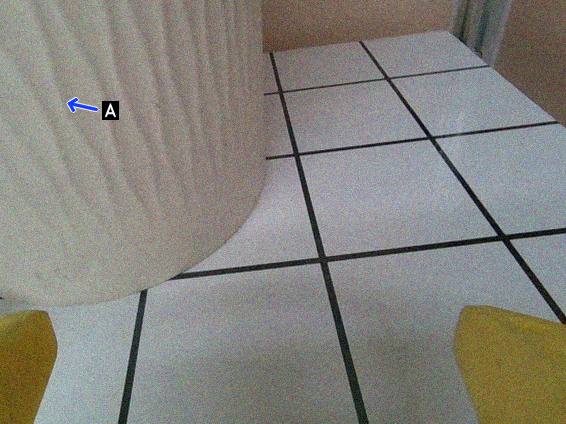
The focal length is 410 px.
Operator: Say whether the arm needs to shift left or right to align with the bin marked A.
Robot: Left
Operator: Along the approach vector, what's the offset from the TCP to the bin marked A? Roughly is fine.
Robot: 3 inches
